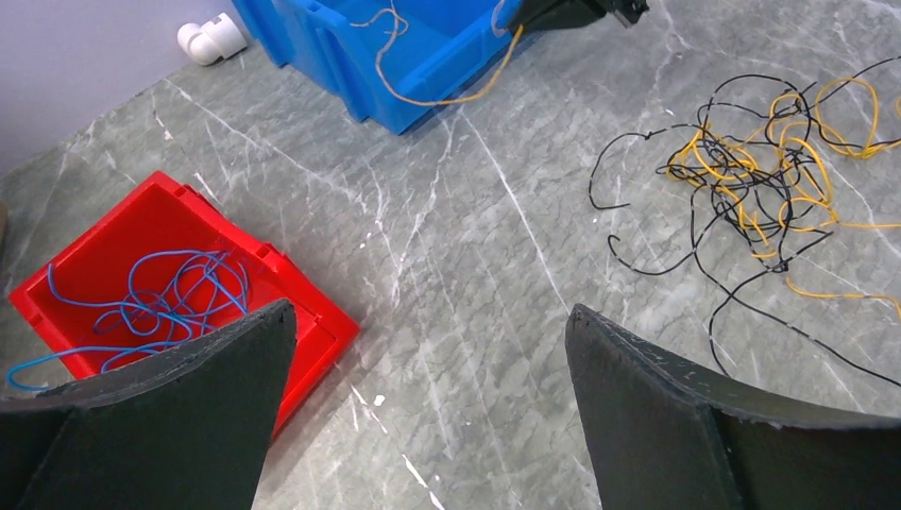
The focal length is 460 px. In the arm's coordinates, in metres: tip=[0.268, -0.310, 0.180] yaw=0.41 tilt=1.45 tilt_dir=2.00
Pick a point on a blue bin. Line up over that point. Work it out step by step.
Blue bin: at (436, 57)
Where the gripper would land: (470, 425)
Offset right in the picture ≈ -0.019 m
Offset up in the picture ≈ 0.274 m
Picture right, in the arm's axes = (cos(yaw), sin(yaw)) = (cos(0.41), sin(0.41)) = (0.917, 0.399)
Picture up, in the arm's axes = (-sin(yaw), cos(yaw)) = (-0.399, 0.917)
Move = offset right · picture right + offset up · picture up = -0.019 · (0.917, 0.399) + 0.274 · (-0.399, 0.917) = (-0.127, 0.244) m
New position = tip + move = (0.268, -0.310) + (-0.127, 0.244) = (0.141, -0.066) m
Length of the move = √((-0.127)² + 0.244²) = 0.275 m
Lined up before moving (within 0.02 m)? 0.275 ≥ 0.02, so no
